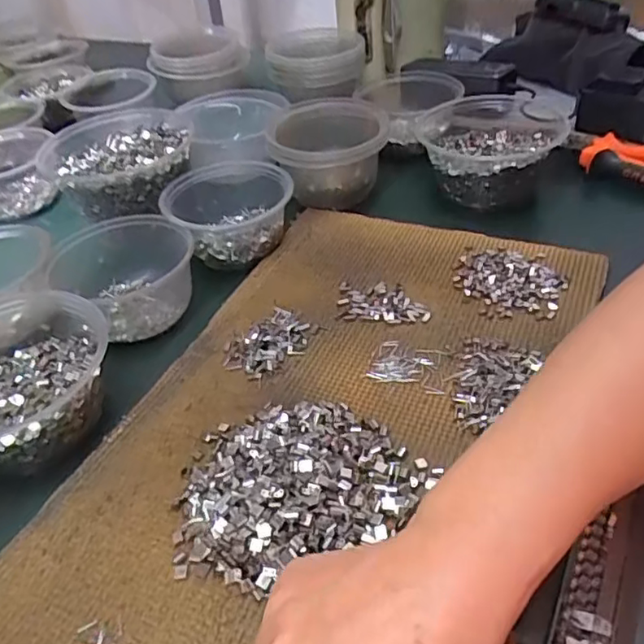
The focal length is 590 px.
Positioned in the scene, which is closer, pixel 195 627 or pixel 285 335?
pixel 195 627

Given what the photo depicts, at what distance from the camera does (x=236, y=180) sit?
1.803ft

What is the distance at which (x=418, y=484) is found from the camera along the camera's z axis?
32.6 cm

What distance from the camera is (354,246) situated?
508 millimetres

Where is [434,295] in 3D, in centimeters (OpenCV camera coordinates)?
(8.6, -2.0, 45.1)

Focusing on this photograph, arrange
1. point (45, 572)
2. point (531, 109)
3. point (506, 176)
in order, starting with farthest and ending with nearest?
point (531, 109)
point (506, 176)
point (45, 572)

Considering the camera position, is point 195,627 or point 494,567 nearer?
point 494,567

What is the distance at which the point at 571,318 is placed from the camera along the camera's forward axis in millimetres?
410

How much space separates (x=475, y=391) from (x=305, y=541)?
142 mm

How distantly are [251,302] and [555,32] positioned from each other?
1.672 ft

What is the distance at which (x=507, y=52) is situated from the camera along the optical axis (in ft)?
2.162

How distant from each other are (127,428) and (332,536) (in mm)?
160

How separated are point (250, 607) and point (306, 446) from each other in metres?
0.088

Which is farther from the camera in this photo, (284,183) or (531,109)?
(531,109)

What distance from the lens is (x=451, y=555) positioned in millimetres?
218

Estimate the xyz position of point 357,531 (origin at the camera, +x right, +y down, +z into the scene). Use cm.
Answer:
(1.8, 10.8, 30.2)

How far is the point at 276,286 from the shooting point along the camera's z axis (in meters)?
0.472

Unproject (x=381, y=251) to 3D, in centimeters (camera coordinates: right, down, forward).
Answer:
(5.1, -6.0, 49.9)

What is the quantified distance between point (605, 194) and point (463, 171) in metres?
0.131

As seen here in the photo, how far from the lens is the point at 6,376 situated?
1.322 feet

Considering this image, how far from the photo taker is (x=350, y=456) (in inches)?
13.18

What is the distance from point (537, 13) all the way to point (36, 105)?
60.5cm

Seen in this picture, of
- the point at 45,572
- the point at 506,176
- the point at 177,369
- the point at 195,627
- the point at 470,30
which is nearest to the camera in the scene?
the point at 195,627
